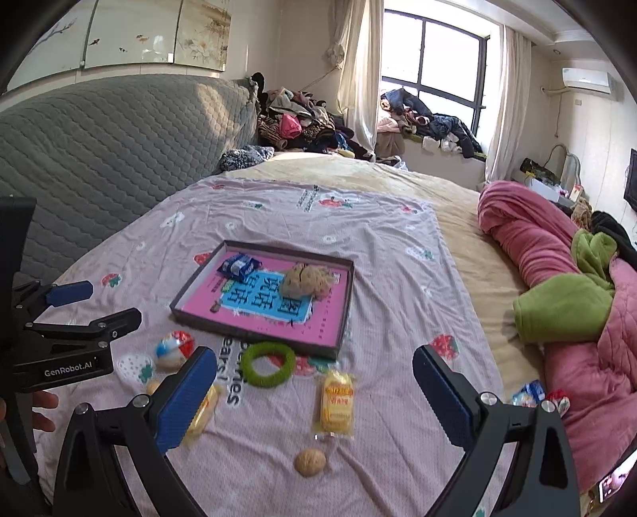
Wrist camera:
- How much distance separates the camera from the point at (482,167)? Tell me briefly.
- Depth: 215.3 cm.
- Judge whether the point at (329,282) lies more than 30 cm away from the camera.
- yep
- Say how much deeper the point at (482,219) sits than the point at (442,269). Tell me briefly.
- Estimated 18.3 cm.
